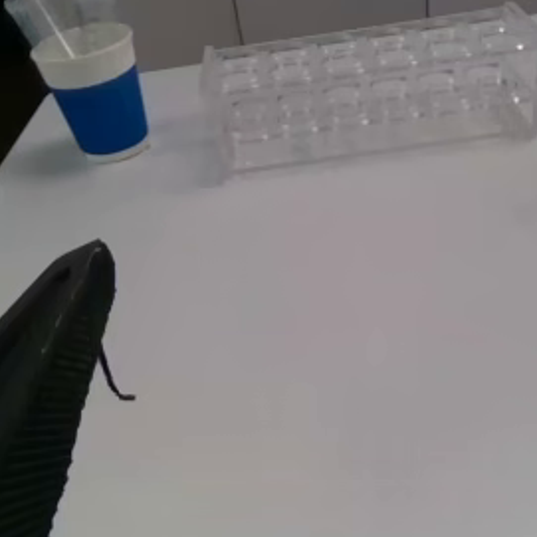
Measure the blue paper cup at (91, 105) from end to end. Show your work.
Physical size ≈ 10.2 cm
Edges: (79, 28), (101, 161)
Size in pixels = √((101 - 79)² + (161 - 28)²) = 135 px
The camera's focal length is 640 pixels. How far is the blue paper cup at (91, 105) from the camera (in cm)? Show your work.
Depth = focal length × physical size / size in pixels = 640 × 10.2 / 135 = 48.4 cm
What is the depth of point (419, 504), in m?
0.266
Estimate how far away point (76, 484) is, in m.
0.296
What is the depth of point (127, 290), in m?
0.397
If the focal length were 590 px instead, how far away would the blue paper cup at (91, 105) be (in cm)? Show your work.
Depth = focal length × physical size / size in pixels = 590 × 10.2 / 135 = 44.6 cm
